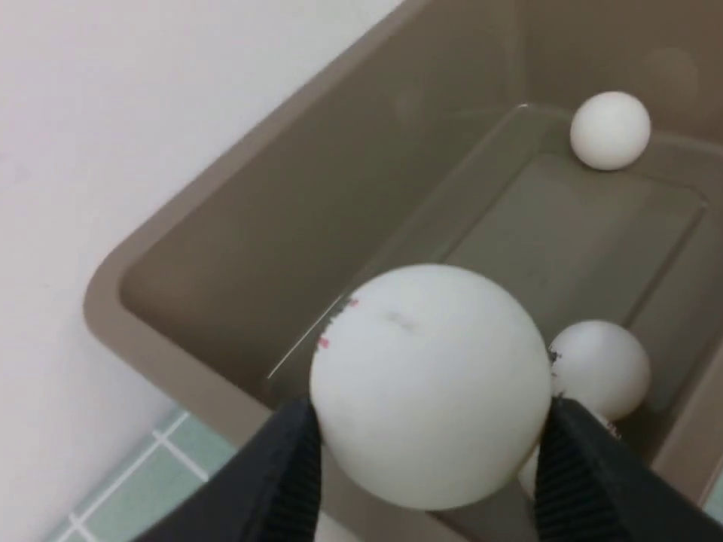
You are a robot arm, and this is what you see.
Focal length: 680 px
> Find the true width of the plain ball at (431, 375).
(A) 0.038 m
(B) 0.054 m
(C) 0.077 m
(A)
